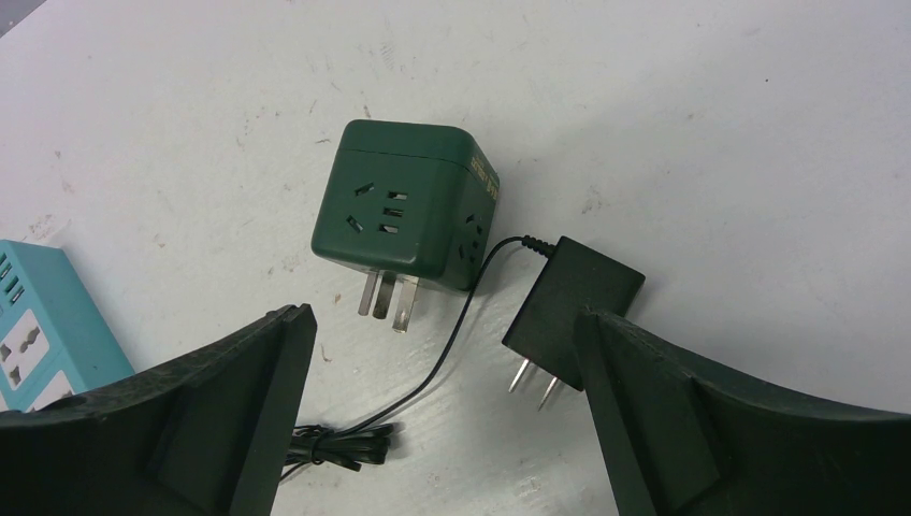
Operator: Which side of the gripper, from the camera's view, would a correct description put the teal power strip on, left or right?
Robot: left
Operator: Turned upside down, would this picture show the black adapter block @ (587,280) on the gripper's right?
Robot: no
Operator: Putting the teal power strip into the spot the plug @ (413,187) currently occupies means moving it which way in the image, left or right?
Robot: right
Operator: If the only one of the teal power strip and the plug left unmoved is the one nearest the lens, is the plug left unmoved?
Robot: yes
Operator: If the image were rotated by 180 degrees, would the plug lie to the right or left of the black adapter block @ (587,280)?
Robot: right
